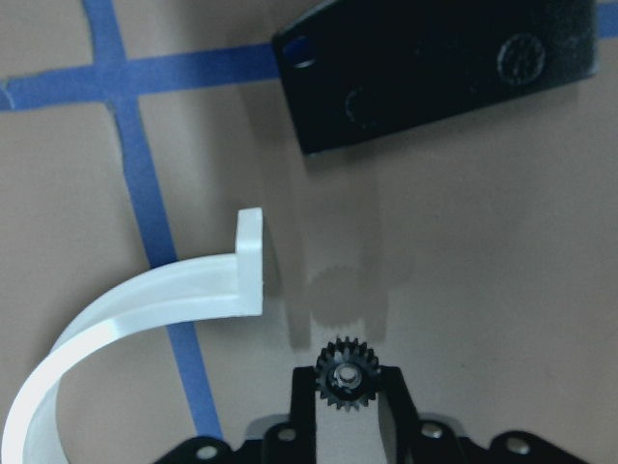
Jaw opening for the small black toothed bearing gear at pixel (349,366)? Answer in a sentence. It's about 2.2 cm across.
